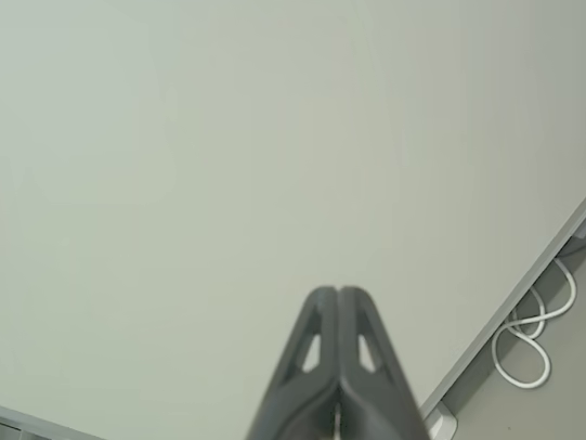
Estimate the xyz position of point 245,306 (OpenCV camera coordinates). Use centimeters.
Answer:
(-7.1, 12.9, 79.1)

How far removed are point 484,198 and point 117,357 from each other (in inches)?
23.72

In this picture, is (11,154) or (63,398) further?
(63,398)

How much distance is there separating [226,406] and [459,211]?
49.7 centimetres

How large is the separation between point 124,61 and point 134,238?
0.233 metres

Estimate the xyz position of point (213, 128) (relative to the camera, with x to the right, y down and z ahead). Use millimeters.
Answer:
(-97, -112, 685)

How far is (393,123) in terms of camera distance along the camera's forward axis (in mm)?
673

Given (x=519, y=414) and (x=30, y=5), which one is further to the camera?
(x=519, y=414)

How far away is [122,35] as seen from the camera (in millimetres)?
645

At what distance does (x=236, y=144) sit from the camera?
2.273 feet

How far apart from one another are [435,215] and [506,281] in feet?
0.526

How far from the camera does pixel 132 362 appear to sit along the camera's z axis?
840 mm

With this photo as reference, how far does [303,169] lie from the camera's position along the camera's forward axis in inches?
27.66

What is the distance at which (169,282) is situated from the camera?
0.779 meters

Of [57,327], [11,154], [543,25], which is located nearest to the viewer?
[543,25]

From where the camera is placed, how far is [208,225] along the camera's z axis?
74.0 cm

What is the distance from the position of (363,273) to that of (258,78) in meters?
0.301

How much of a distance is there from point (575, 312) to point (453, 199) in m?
0.257

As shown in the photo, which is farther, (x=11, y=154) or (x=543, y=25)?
(x=11, y=154)

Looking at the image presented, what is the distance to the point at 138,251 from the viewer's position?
760 millimetres

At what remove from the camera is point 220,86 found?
0.665 meters

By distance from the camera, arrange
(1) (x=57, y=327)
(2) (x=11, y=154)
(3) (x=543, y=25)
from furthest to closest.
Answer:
(1) (x=57, y=327), (2) (x=11, y=154), (3) (x=543, y=25)

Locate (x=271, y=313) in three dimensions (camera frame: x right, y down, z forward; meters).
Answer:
(-0.033, 0.141, 0.797)
